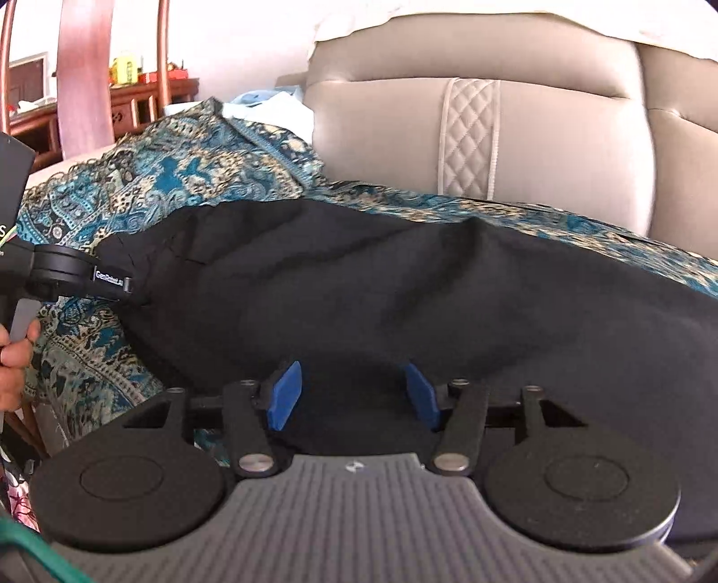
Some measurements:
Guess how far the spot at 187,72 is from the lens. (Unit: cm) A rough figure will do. 110 cm
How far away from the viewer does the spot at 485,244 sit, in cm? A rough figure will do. 25 cm
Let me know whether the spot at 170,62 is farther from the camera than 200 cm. no
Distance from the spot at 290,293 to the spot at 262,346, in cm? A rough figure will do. 5 cm
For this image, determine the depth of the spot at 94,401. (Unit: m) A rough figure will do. 0.17 m
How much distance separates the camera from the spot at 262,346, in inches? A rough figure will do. 8 in
